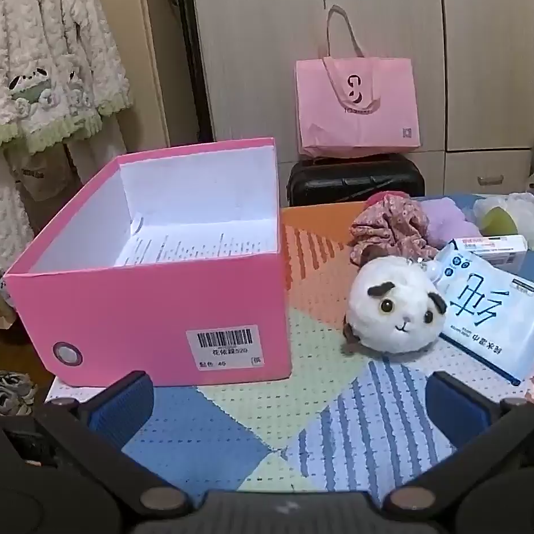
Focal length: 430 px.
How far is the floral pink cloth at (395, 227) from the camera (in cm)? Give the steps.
Actual size ~ 8.2 cm
Edge pixels: (350, 232), (427, 224)
Size in pixels = sqrt((427 - 350)**2 + (232 - 224)**2) = 77 px
Depth = focal length * actual size / size in pixels = 430 * 8.2 / 77 = 45.8 cm
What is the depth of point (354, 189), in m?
1.04
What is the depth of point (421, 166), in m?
1.25
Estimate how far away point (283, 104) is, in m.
1.13
